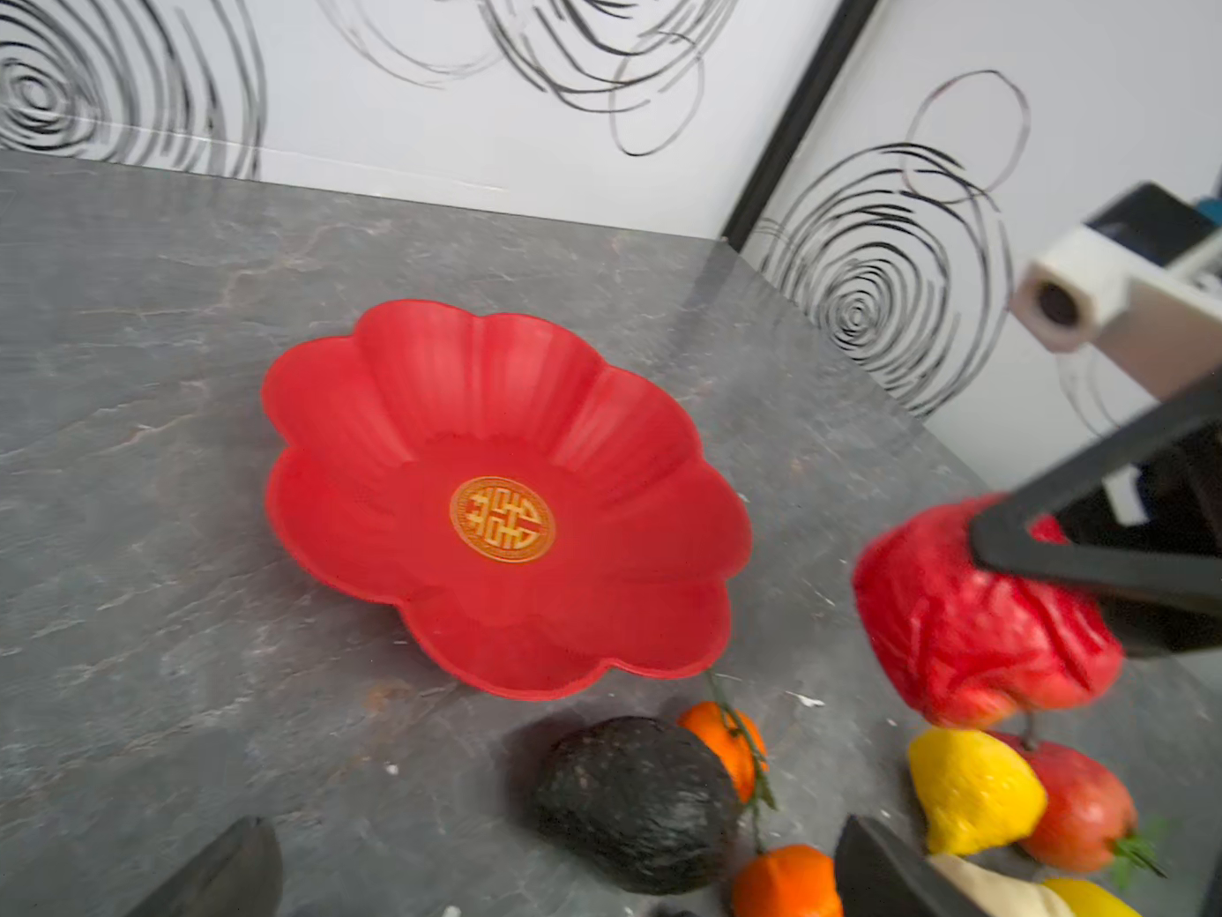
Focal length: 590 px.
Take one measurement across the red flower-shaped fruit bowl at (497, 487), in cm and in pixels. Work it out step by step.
Actual size ≈ 24.7 cm
Opposite edges: (280, 357), (728, 639)
Size in the image = √((728 - 280)² + (639 - 357)²) = 529 px
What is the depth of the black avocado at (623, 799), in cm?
20.9
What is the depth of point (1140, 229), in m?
0.205
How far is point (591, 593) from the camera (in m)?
0.324
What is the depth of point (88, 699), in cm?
21.4
